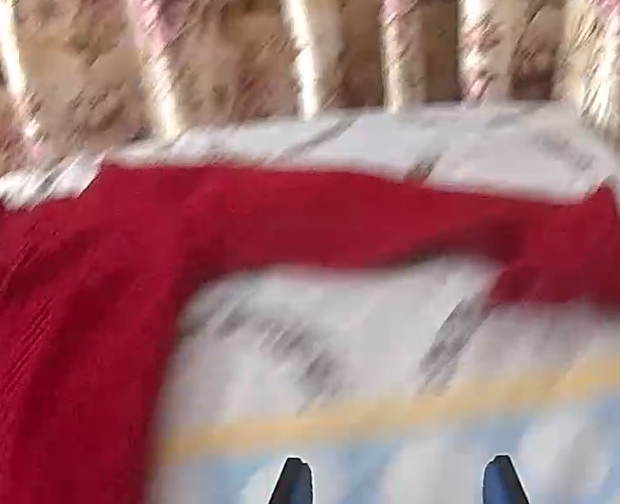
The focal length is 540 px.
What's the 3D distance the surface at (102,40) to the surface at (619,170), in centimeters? 71.7 cm
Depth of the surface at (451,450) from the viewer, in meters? Close to 0.213 m.
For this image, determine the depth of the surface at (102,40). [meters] Roughly 0.736 m from the viewpoint.
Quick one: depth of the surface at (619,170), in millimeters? The camera is 402 mm from the surface at (619,170).
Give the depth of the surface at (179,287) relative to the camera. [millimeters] Looks like 332 mm.
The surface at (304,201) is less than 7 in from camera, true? No
